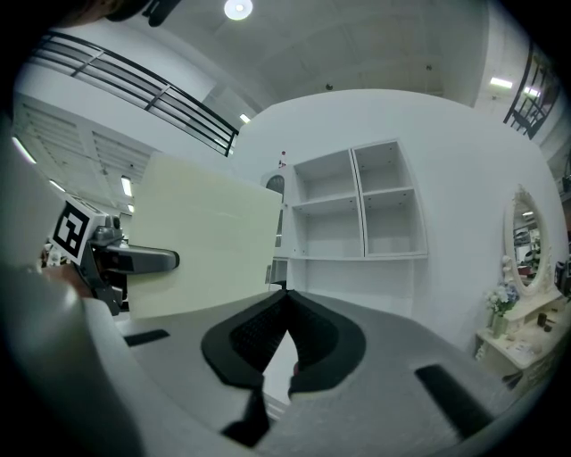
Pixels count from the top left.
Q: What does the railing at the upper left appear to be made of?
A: Dark metal
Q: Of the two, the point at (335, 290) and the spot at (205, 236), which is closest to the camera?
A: The spot at (205, 236).
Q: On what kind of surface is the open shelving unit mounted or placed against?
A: A plain white wall
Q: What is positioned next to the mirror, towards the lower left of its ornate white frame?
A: A vase of flowers
